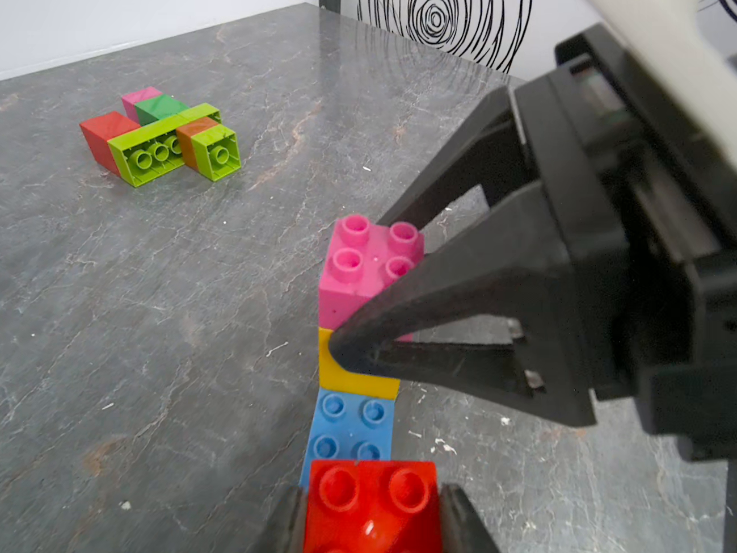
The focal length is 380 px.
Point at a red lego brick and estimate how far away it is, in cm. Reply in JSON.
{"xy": [374, 541], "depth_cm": 8.4}
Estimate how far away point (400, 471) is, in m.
0.092
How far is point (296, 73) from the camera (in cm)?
49.2
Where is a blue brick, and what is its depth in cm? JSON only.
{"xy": [349, 430], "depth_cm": 13.7}
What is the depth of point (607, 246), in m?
0.066
